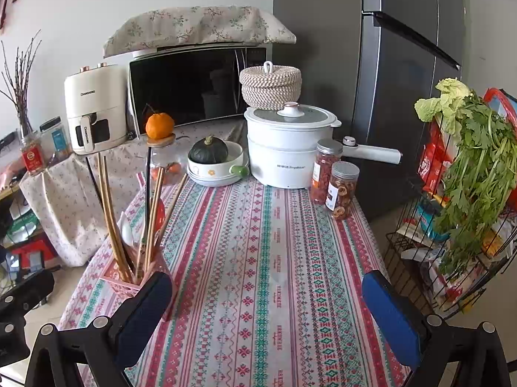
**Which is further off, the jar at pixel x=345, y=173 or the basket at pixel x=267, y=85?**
the basket

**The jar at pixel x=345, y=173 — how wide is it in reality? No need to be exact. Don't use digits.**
six centimetres

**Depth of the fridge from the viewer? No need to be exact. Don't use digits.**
fifty-one centimetres

